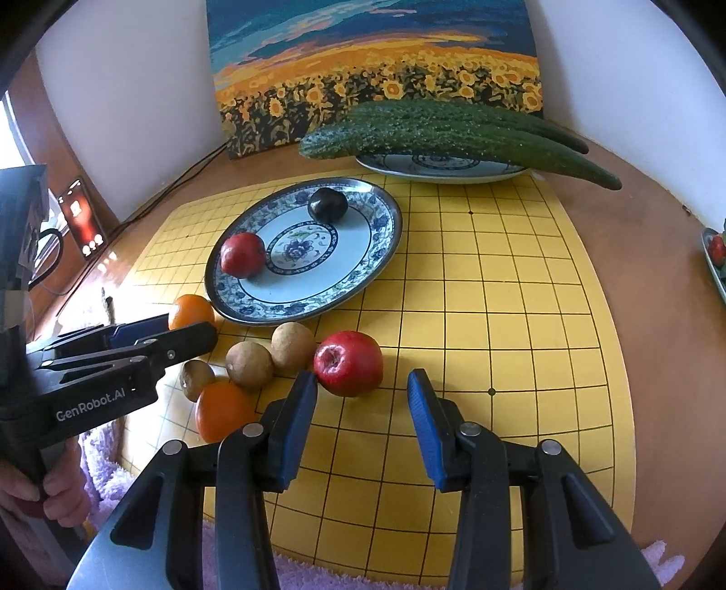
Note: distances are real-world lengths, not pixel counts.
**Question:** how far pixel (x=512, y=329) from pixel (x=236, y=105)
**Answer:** Roughly 19 in

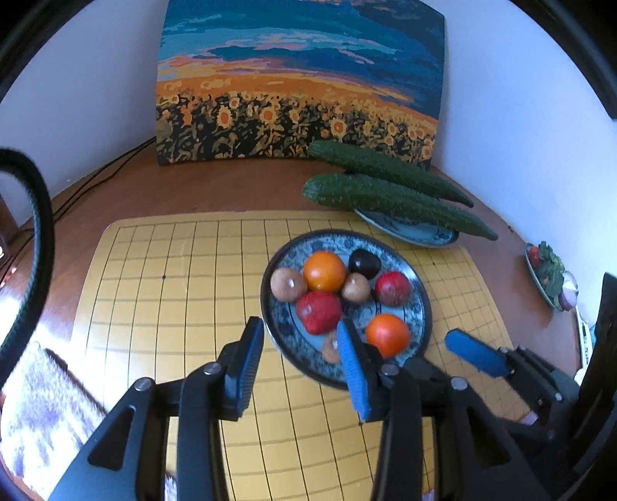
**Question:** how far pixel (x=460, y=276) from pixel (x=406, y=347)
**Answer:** Roughly 6 in

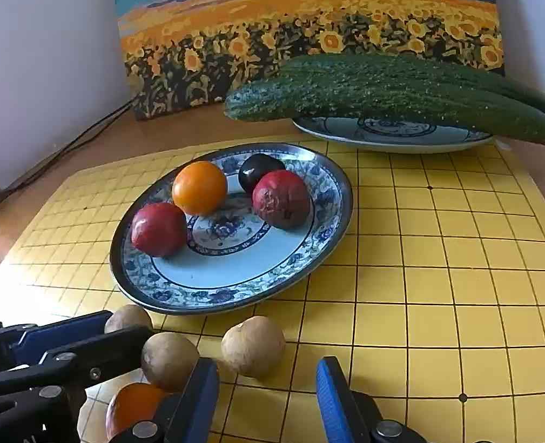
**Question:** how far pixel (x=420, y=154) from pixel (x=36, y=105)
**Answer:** Roughly 22 in

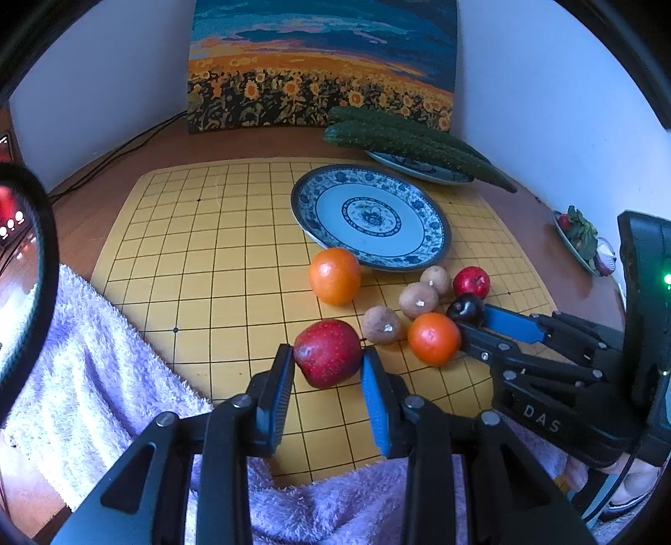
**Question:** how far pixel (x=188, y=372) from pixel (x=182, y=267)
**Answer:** Roughly 3 in

